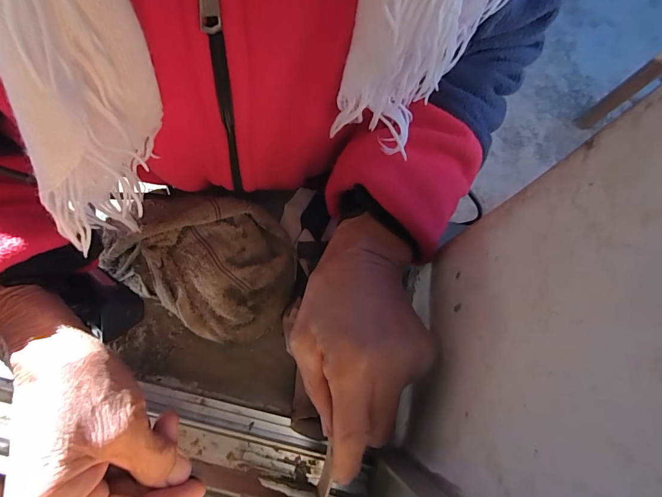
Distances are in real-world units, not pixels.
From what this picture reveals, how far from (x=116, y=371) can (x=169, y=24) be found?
0.162 meters

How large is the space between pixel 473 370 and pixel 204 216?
0.686 ft

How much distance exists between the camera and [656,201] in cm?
11.0

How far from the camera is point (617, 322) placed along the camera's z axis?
0.112 meters

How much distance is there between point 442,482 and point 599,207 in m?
0.132

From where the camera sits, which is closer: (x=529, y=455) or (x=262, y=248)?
(x=529, y=455)

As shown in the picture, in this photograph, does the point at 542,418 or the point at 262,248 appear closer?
the point at 542,418

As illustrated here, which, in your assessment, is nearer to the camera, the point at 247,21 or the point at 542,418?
the point at 542,418

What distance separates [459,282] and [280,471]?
177 millimetres

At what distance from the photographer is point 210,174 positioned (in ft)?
0.865

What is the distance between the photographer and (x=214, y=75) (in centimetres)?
17.3

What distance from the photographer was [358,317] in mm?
197

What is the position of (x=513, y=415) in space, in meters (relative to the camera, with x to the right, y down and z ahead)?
(0.065, 0.061, 0.143)

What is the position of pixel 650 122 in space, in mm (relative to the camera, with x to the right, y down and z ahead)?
(92, -37, 119)

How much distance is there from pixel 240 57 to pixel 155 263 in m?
0.177

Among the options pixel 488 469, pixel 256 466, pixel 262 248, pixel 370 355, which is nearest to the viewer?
pixel 488 469

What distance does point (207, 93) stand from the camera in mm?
181

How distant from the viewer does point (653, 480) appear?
91 millimetres

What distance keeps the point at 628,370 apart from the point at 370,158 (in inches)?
6.64

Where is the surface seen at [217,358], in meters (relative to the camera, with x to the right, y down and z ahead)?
(-0.094, 0.089, 0.294)

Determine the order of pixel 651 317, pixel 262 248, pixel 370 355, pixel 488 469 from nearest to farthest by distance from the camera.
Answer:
pixel 651 317, pixel 488 469, pixel 370 355, pixel 262 248

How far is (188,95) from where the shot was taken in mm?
180

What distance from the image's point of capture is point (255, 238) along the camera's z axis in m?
0.294
